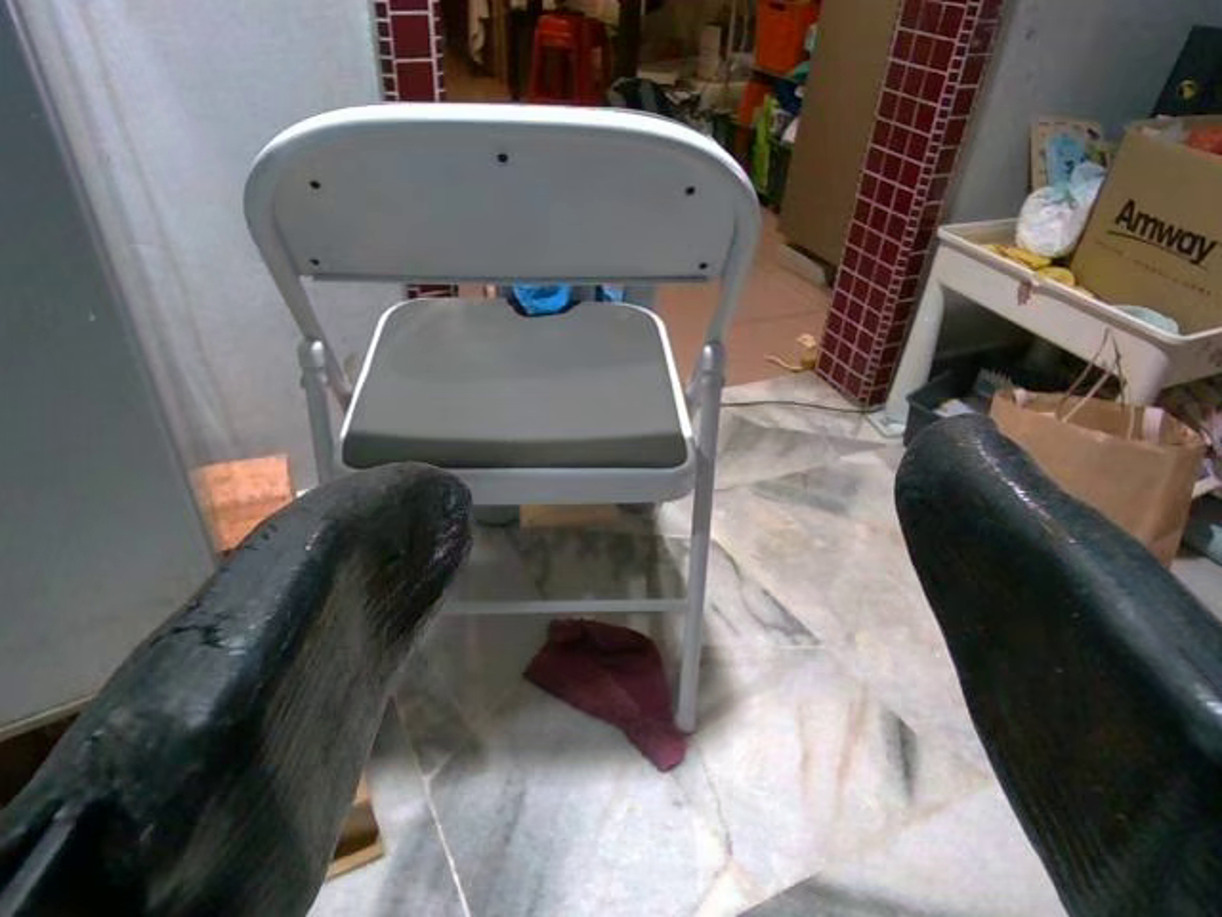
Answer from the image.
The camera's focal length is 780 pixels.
Question: Which lies at a shorter distance from the camera: the cardboard box at (1148, 253) or the dark red rag?
Answer: dark red rag

Question: wondering how long the dark red rag is
(Unit: centimeters) Roughly is fine.
Answer: 21

